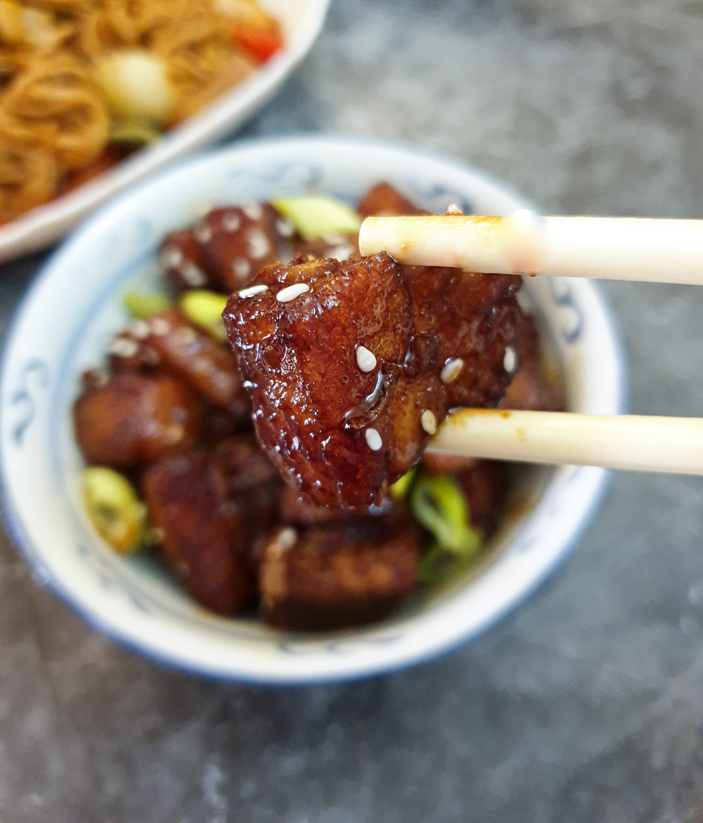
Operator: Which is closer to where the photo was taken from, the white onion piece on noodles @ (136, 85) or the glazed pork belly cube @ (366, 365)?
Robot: glazed pork belly cube
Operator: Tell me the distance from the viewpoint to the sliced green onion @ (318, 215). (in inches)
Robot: 5.4
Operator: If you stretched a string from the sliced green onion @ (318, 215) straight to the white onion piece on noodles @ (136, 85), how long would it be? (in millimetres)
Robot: 66
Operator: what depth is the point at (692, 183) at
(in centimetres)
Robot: 17.4
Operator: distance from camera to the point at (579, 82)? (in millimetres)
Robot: 189
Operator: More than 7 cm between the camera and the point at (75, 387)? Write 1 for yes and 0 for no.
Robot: 1
